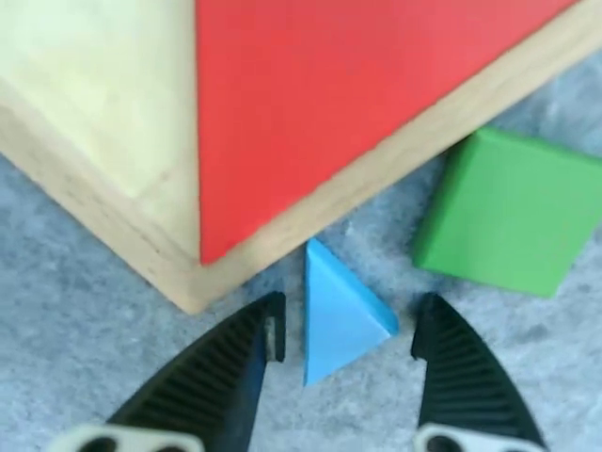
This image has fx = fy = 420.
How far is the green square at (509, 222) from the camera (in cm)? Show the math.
True span ≈ 3.4 cm
Endpoints: (494, 285), (530, 138)
Span in the image = √((530 - 494)² + (285 - 138)²) = 151 px
Depth = focal length · true span / span in the image = 420 · 3.4 / 151 = 9.5 cm
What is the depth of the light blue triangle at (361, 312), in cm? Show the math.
True span ≈ 2.4 cm
Endpoints: (305, 312), (393, 312)
Span in the image = 393 - 305 = 88 px
Depth = focal length · true span / span in the image = 420 · 2.4 / 88 = 11.5 cm
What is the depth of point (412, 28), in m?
0.073
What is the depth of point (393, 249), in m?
0.107
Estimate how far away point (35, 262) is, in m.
0.114
